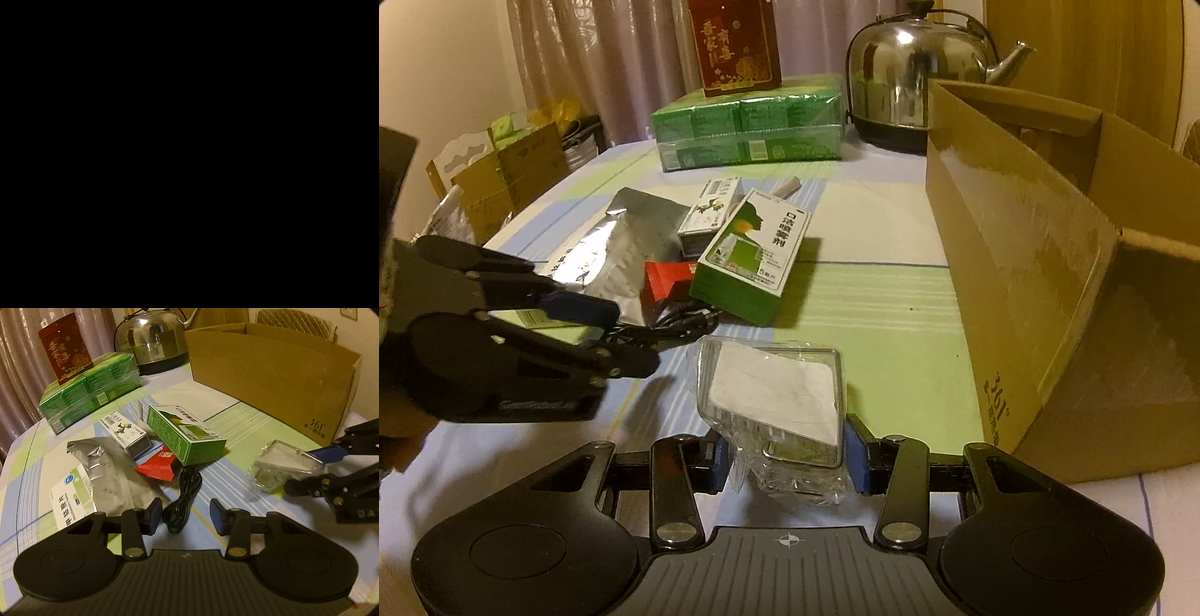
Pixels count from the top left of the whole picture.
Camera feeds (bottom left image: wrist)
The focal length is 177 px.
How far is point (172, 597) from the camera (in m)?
0.040
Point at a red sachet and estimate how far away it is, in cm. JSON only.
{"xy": [158, 465], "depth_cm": 20.0}
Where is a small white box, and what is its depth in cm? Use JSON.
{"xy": [128, 433], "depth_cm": 25.3}
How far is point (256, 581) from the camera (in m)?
0.044
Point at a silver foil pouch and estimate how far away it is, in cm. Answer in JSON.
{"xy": [104, 471], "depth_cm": 16.7}
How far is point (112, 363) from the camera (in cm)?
35.4
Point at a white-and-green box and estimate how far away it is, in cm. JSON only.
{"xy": [68, 497], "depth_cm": 18.8}
